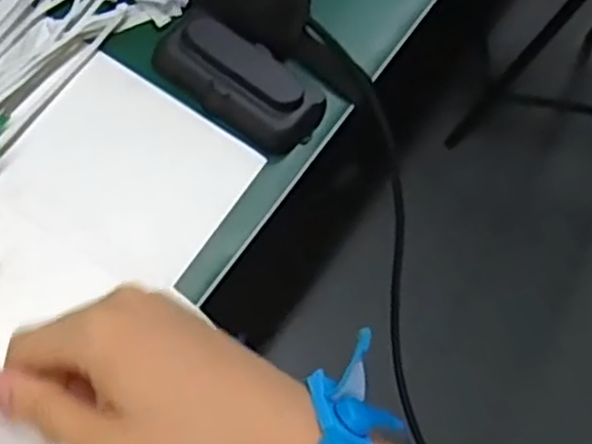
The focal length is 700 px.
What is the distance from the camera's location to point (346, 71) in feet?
1.550

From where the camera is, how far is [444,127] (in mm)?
1481

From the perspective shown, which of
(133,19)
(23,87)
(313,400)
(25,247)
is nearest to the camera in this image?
(313,400)

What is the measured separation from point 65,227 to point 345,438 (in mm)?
196

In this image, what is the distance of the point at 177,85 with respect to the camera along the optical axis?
1.427ft

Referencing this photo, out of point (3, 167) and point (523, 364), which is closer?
point (3, 167)

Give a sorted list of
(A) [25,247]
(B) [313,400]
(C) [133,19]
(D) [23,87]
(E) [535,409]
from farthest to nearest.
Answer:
(E) [535,409] → (C) [133,19] → (D) [23,87] → (A) [25,247] → (B) [313,400]

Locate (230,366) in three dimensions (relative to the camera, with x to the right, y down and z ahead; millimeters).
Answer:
(-27, 59, 282)

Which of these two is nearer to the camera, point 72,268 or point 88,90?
point 72,268

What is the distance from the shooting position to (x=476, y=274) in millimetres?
1531

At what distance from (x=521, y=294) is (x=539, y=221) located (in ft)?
0.491

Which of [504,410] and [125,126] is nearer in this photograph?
[125,126]

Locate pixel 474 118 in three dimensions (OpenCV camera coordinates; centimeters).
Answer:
(32.6, -19.1, 145.4)

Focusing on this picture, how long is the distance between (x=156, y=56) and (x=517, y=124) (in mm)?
1126

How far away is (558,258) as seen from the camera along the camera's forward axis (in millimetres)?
1501

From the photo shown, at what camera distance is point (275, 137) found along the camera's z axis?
0.431 metres

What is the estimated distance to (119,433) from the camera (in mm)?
264

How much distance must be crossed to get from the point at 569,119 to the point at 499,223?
0.224 m

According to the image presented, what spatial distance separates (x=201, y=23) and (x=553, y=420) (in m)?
1.270

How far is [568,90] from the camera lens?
5.633 ft

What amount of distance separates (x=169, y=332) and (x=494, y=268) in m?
1.318

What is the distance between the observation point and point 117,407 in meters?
0.264

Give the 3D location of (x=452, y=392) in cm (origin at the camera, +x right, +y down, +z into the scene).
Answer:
(32.1, 36.3, 154.7)
